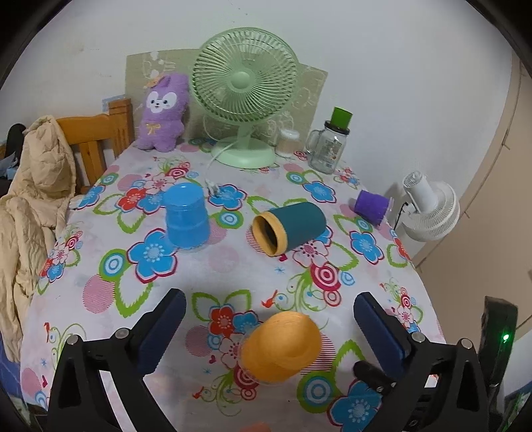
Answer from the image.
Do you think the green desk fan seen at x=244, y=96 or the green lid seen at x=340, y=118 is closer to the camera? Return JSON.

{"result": "green desk fan"}

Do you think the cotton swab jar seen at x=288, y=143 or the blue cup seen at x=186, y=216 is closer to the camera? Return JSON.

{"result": "blue cup"}

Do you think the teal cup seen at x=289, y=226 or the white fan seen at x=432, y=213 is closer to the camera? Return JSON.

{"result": "teal cup"}

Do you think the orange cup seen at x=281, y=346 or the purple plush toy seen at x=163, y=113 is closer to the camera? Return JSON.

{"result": "orange cup"}

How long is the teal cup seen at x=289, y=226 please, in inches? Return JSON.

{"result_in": 4.7}

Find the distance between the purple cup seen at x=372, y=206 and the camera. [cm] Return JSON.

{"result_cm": 39.9}

